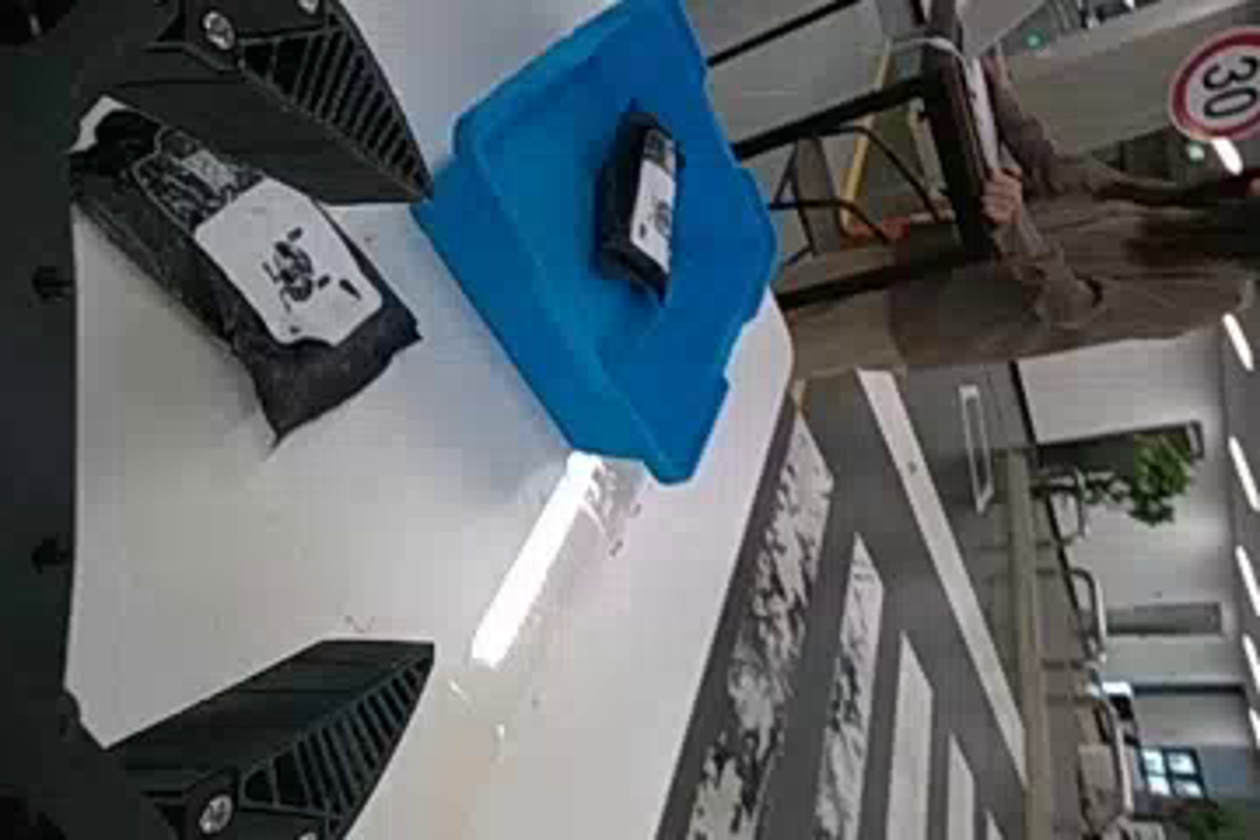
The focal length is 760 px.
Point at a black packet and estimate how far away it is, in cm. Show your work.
Pixel: (645, 162)
Opposite edges: (630, 278), (646, 115)
Size in pixels = √((646 − 630)² + (278 − 115)²) = 164 px
Real size ≈ 12.9 cm
Distance from the camera = focal length × real size ÷ size in pixels = 760 × 12.9 ÷ 164 = 59.8 cm
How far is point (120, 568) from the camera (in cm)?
25.7
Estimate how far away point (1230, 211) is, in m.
1.293
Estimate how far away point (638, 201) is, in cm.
54.7
